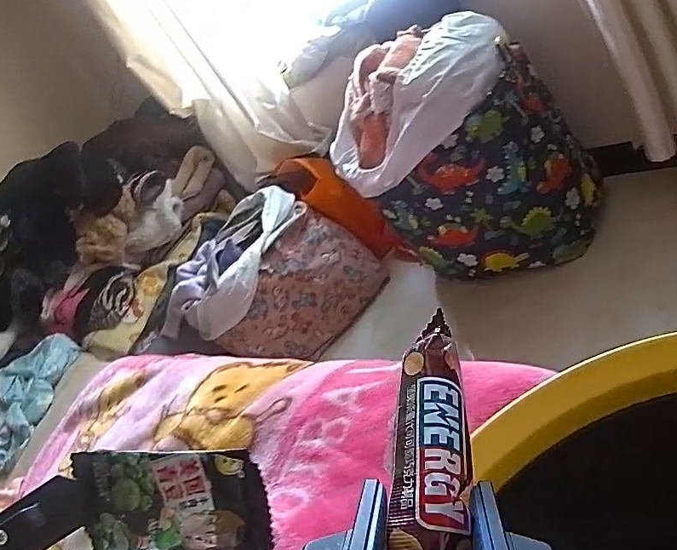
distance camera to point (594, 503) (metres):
0.21
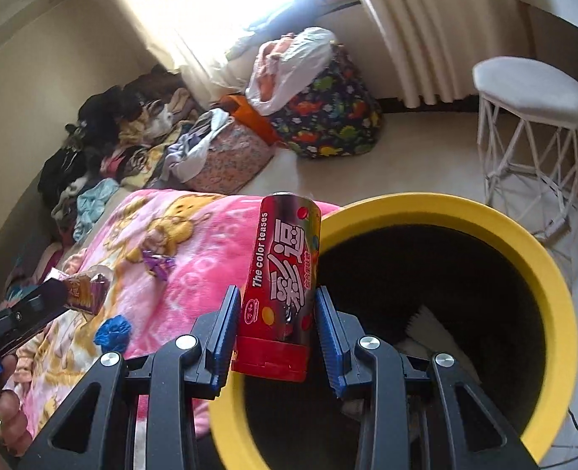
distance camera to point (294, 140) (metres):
1.20
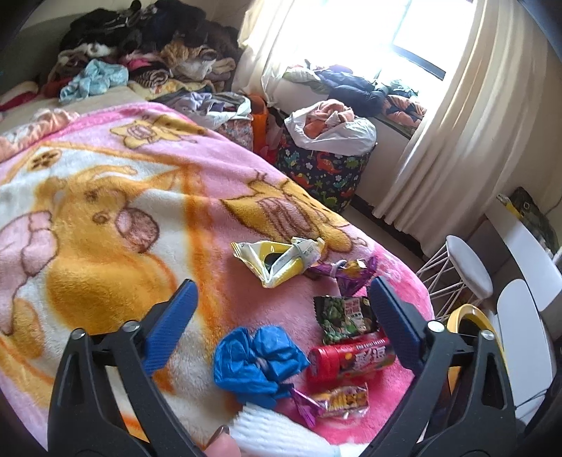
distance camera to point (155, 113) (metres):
0.46
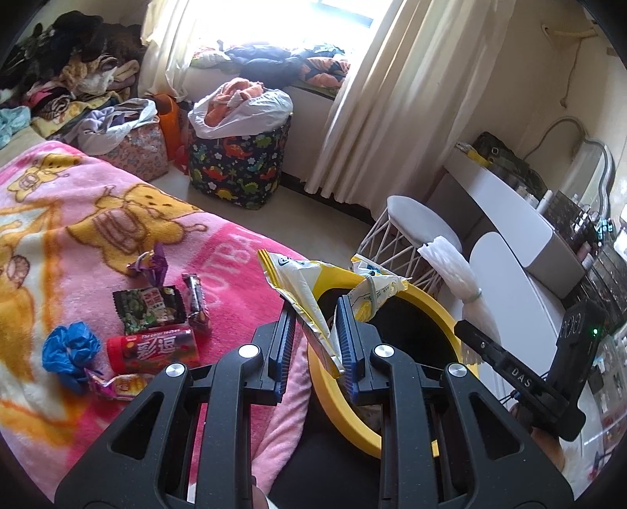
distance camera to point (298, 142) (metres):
1.30
